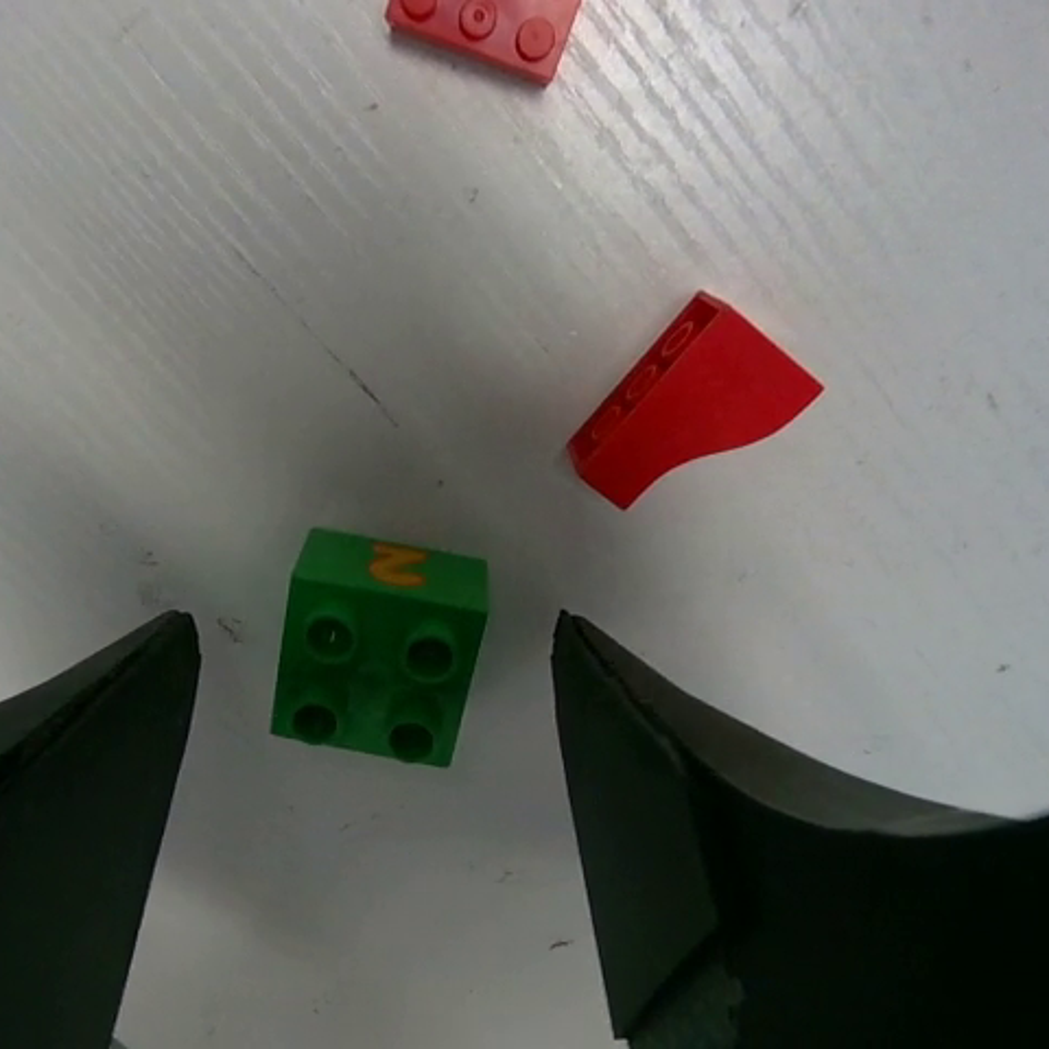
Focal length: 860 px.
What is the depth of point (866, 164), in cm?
12.2
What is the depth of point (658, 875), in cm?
8.7
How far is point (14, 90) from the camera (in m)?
0.126
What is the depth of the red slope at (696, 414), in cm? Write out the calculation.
Actual size ≈ 3.1 cm
Edge pixels: (618, 505), (765, 335)
Size in pixels = √((765 - 618)² + (505 - 335)²) = 225 px
Depth = focal length × actual size / size in pixels = 860 × 3.1 / 225 = 11.8 cm
